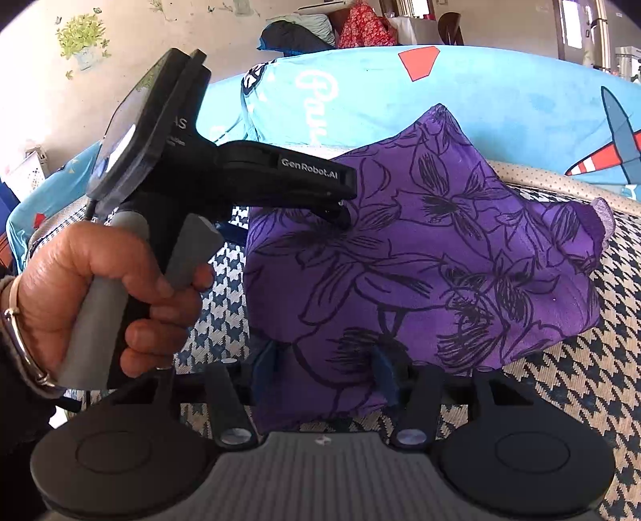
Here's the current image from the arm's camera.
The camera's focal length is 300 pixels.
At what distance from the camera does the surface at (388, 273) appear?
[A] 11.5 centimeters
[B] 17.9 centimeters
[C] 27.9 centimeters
B
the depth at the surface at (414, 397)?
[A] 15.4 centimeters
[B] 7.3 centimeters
B
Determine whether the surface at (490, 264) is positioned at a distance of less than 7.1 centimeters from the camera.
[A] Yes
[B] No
B
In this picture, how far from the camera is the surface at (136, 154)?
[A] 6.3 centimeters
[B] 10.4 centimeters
B
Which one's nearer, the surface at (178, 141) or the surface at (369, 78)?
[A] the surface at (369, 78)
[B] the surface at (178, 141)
B
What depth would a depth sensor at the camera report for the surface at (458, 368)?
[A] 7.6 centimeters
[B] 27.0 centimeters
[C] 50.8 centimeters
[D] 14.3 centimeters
D
